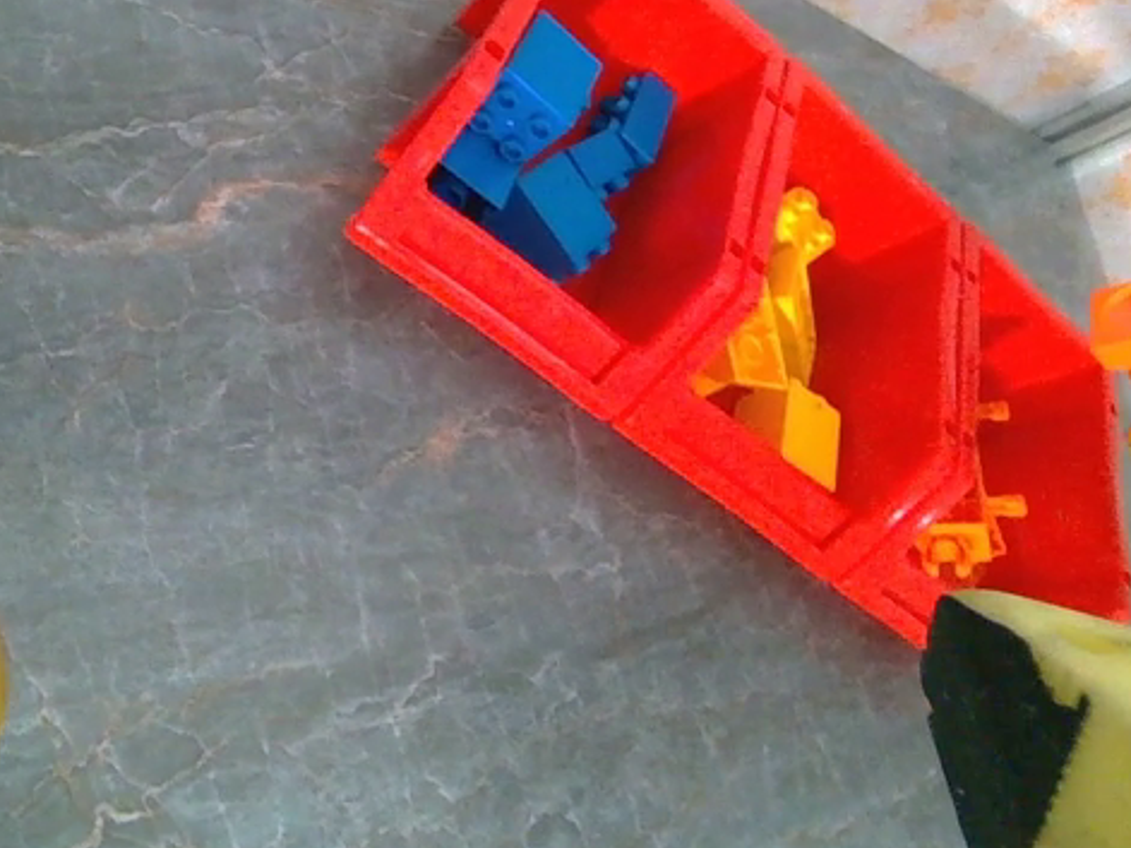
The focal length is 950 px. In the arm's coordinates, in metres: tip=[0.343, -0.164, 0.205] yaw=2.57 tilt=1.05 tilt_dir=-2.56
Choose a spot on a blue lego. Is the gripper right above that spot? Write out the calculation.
Blue lego: at (539, 99)
Spot straight below the gripper: (31, 716)
Error right in the picture ≈ 0.118 m
Error up in the picture ≈ 0.195 m
Picture right, in the arm's axes = (cos(yaw), sin(yaw)) = (cos(2.57), sin(2.57)) = (-0.841, 0.541)
Picture up, in the arm's axes = (-sin(yaw), cos(yaw)) = (-0.541, -0.841)
Move = error right × picture right + error up × picture up = 0.118 × (-0.841, 0.541) + 0.195 × (-0.541, -0.841) = (-0.205, -0.100) m
New position = tip + move = (0.343, -0.164) + (-0.205, -0.100) = (0.138, -0.264) m
Length of the move = √((-0.205)² + (-0.100)²) = 0.228 m
Lined up (within 0.02 m)? 0.228 ≥ 0.02, so no
